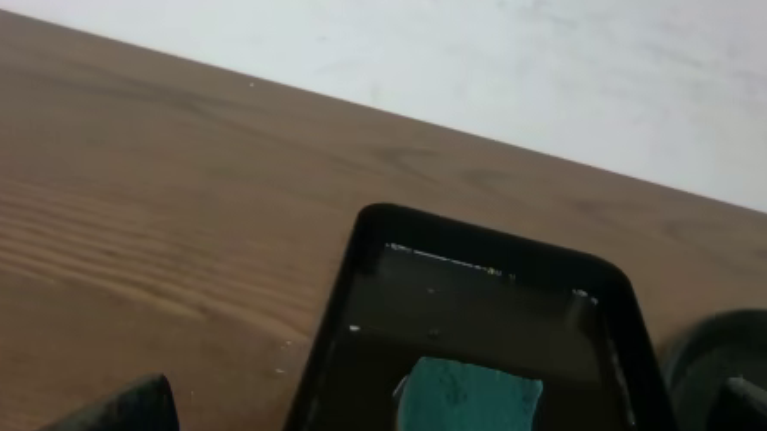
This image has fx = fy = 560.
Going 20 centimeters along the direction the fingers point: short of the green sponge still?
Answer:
No
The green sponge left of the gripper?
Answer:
No
